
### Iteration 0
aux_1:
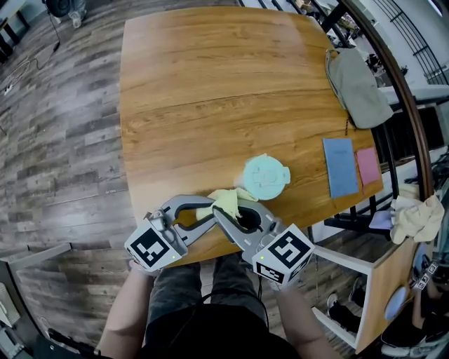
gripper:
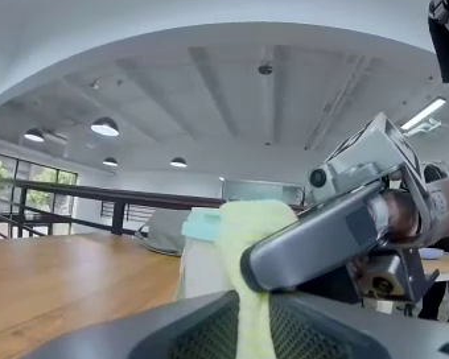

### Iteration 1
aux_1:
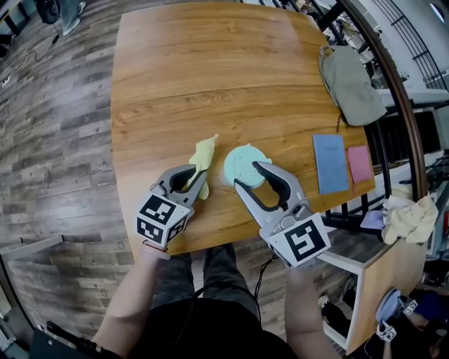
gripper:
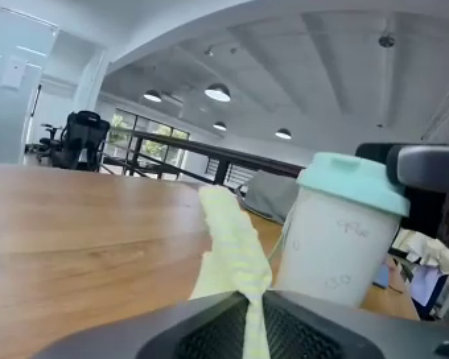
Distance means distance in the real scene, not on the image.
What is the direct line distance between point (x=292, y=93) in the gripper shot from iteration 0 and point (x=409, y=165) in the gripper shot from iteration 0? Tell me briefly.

Around 4.40m.

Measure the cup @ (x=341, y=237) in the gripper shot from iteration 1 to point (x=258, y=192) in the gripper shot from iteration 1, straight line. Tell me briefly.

I'd say 0.67m.

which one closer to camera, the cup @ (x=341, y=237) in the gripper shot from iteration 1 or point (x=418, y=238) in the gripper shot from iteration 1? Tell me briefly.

Closer: the cup @ (x=341, y=237) in the gripper shot from iteration 1

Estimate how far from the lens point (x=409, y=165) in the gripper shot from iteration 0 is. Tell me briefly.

About 0.11m.

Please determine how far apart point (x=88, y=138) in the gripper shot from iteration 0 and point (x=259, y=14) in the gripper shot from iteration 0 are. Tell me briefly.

6.55m

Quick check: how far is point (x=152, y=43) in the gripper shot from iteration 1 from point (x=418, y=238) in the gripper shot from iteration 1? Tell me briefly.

3.18m

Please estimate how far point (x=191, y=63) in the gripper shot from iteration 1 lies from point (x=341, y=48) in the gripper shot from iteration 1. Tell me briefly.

3.72m or so.

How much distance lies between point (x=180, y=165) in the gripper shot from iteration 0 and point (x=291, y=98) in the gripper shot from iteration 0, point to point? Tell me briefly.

About 3.80m.

